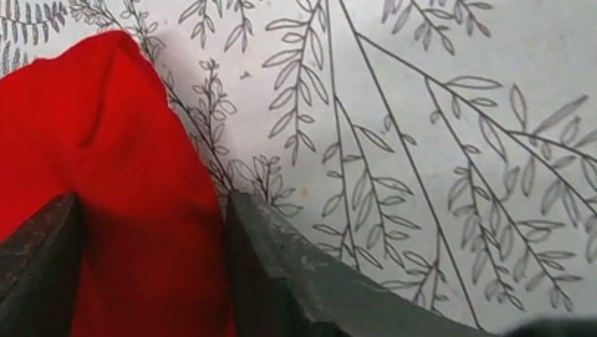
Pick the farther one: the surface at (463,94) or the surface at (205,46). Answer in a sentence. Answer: The surface at (205,46), it's more distant.
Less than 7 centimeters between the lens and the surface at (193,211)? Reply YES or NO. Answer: NO
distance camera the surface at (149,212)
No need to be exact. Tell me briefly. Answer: 13 centimeters.
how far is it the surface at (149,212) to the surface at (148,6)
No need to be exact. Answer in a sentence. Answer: I get 6 centimeters.
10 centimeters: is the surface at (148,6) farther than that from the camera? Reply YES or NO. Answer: YES
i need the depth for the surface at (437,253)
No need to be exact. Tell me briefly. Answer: Approximately 13 centimeters.
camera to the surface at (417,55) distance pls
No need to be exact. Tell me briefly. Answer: Maybe 13 centimeters.
